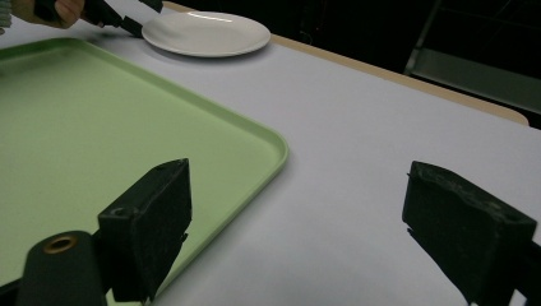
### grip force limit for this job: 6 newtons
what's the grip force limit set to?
the grip force limit is 6 newtons.

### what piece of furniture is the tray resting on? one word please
table

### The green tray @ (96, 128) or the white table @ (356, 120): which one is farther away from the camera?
The white table

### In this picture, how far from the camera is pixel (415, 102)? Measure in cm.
35.0 cm

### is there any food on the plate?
no, it's empty

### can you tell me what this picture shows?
a gripper's two black jaws are over a white surface with a light green tray on the left and a white plate near the far edge.

